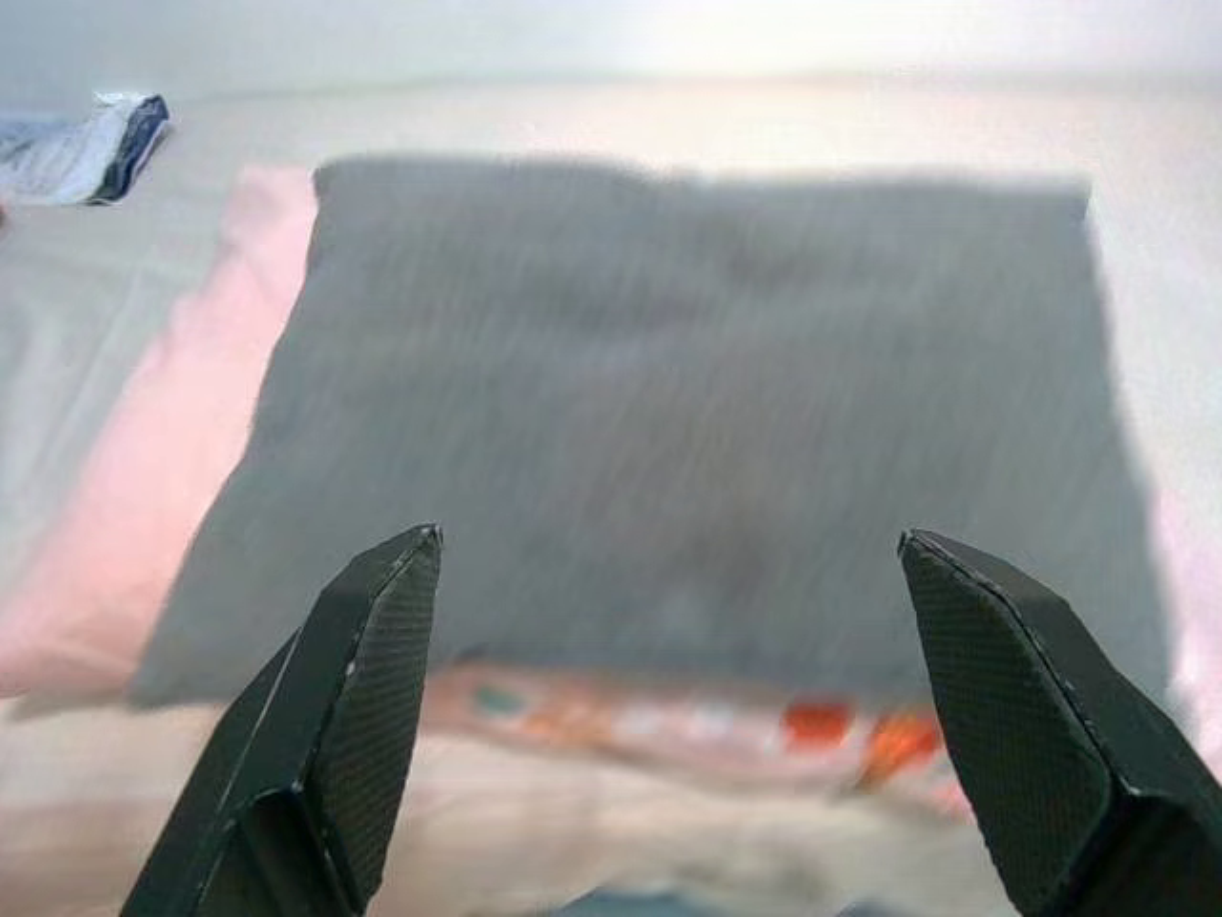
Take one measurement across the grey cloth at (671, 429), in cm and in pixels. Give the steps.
Physical span ≈ 30.5 cm
Edges: (255, 431), (1118, 427)
Span in pixels = √((1118 - 255)² + (431 - 427)²) = 863 px
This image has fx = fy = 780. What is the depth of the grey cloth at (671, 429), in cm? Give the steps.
Distance = focal length × physical span / span in pixels = 780 × 30.5 / 863 = 27.6 cm
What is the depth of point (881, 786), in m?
0.318
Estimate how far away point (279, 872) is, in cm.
6.7
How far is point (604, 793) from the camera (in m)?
0.361
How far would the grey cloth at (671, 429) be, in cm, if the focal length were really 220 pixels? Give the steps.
Distance = focal length × physical span / span in pixels = 220 × 30.5 / 863 = 7.8 cm
